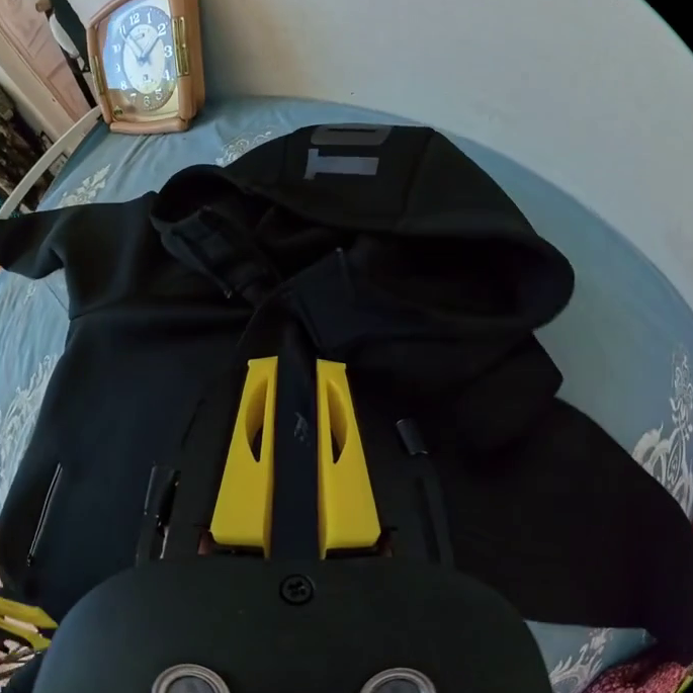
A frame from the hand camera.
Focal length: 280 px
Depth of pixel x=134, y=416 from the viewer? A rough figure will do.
21 centimeters

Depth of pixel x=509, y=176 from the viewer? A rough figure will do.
32 centimeters

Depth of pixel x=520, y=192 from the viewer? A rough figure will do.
31 centimeters

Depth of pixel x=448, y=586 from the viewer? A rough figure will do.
4 centimeters

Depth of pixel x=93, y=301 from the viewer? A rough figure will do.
24 centimeters

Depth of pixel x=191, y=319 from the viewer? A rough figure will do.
23 centimeters

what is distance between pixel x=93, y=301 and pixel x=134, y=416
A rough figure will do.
15 centimeters

